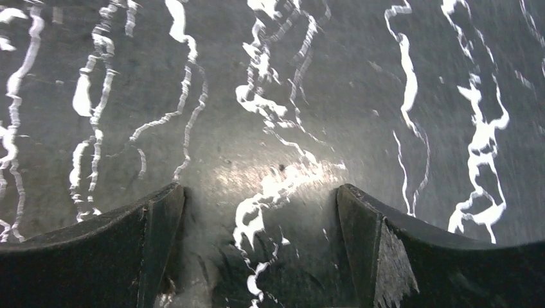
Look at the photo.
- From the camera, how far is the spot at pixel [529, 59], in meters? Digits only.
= 0.171
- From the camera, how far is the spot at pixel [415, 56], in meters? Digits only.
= 0.171
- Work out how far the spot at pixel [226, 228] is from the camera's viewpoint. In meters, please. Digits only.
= 0.154
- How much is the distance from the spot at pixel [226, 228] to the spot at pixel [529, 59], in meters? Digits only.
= 0.210
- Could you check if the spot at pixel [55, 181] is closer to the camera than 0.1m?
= Nope.
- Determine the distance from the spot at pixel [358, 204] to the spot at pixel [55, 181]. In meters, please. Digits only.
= 0.167
